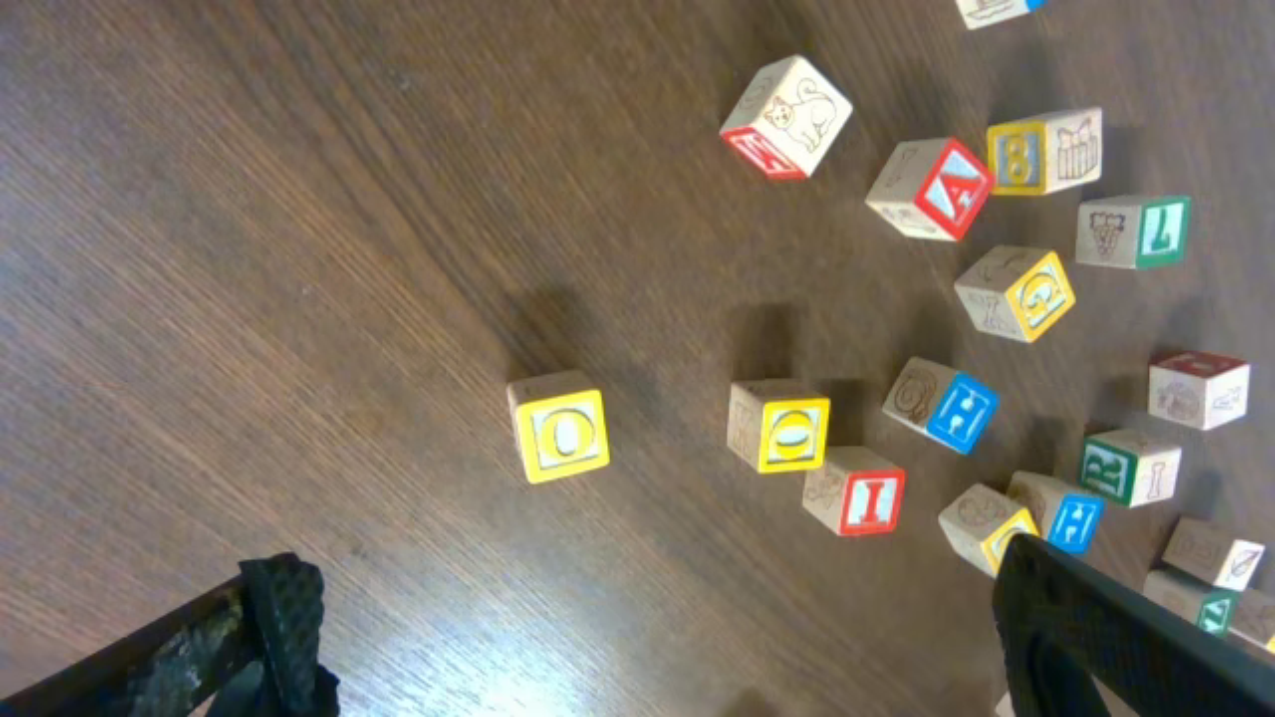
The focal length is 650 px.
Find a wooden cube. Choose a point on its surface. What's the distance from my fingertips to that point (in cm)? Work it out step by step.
Where the fingertips would meet: at (631, 589), depth ≈ 9.5 cm
Wooden cube: at (789, 116), depth ≈ 22.8 cm
Ahead = object depth - fingertip depth = 22.8 - 9.5 = 13.3 cm
Right of the fingertips ≈ 5.5 cm
Down from the fingertips ≈ -12.0 cm
Straight-line distance = √(ahead² + right² + down²) = √(13.3² + 5.5² + (-12.0)²) = 18.7 cm
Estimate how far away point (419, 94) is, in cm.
21.9
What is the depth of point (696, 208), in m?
0.259
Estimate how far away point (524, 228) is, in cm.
24.0
